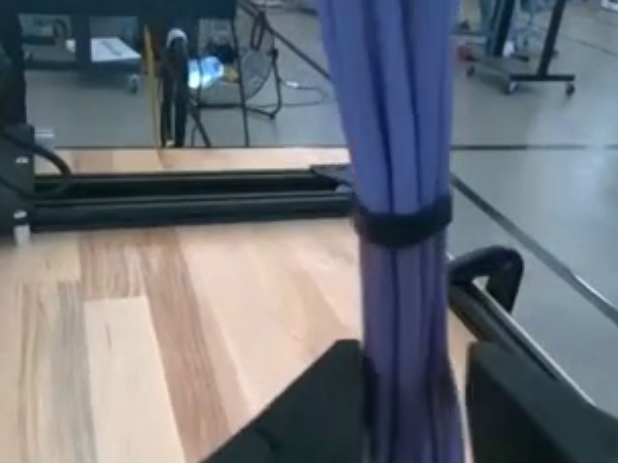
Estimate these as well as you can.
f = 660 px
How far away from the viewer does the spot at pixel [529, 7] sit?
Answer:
191.5 inches
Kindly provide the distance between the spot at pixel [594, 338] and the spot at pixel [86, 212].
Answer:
71.4 inches
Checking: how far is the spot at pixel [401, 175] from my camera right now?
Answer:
3.4 inches
